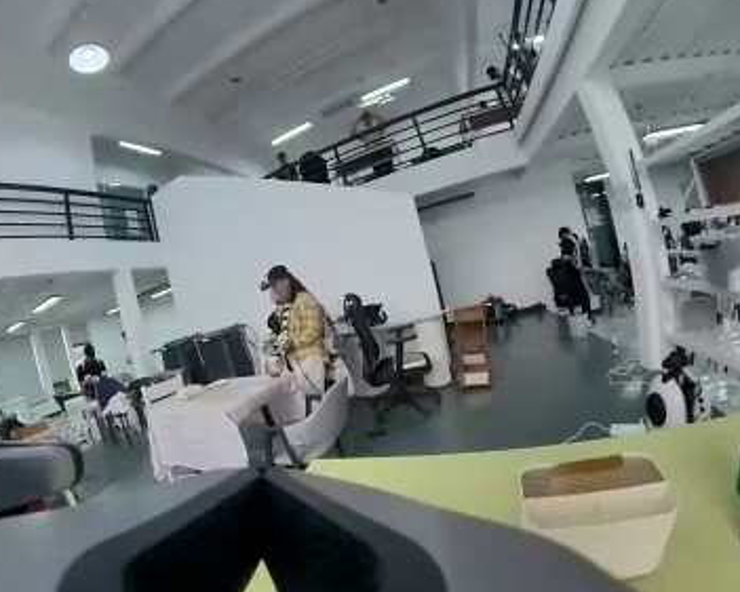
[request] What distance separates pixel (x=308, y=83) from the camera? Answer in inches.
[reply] 263.7
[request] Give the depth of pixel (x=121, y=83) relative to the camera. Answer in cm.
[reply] 417.5
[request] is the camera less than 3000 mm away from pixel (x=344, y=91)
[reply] No.
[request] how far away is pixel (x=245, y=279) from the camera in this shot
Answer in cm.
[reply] 419.8
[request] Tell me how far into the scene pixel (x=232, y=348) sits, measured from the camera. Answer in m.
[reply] 3.769
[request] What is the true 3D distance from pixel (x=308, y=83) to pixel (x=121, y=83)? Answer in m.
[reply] 4.163
